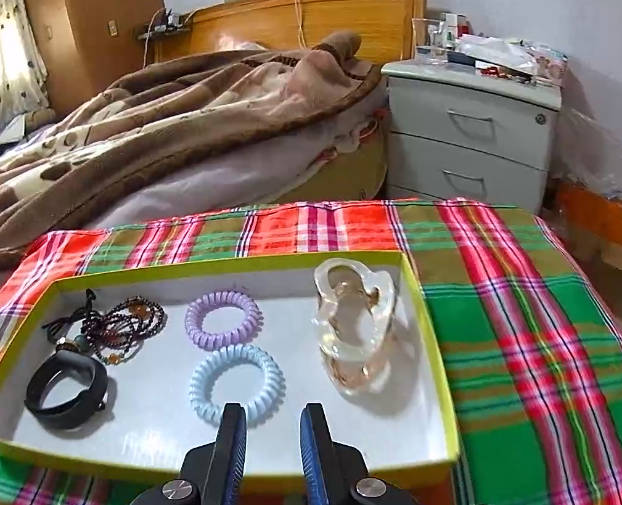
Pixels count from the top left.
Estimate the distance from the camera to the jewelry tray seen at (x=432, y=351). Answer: 186 millimetres
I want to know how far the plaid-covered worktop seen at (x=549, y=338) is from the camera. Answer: 221 millimetres
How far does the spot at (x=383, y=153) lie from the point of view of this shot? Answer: 915 millimetres
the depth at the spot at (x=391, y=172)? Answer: 928 millimetres
